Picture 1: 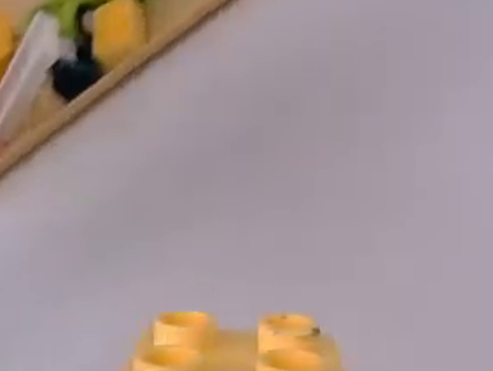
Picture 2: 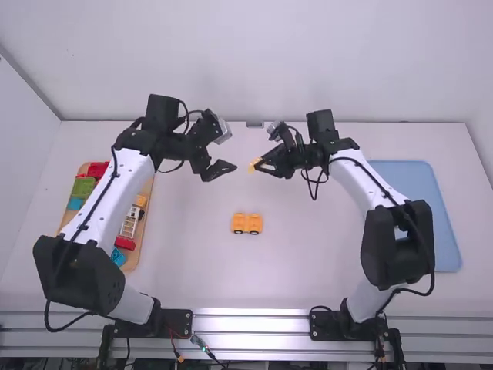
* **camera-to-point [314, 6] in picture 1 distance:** 44 cm
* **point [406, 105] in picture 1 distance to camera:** 37 cm
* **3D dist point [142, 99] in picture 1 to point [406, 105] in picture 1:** 19 cm
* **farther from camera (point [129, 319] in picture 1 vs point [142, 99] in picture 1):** Point [142, 99] in picture 1
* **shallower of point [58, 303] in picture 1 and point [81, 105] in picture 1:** Point [58, 303] in picture 1
